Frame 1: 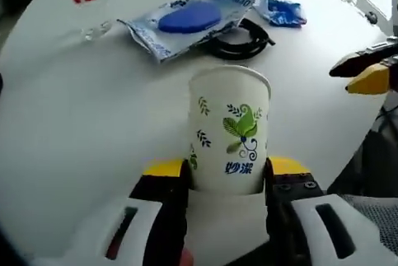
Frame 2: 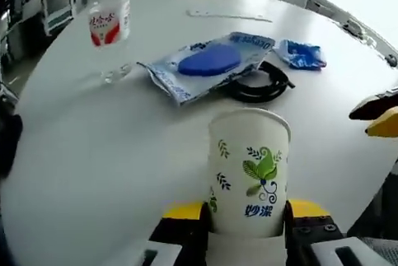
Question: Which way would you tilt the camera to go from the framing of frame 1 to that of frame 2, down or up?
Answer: up

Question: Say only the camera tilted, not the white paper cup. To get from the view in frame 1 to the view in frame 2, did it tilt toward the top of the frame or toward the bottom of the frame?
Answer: toward the top of the frame

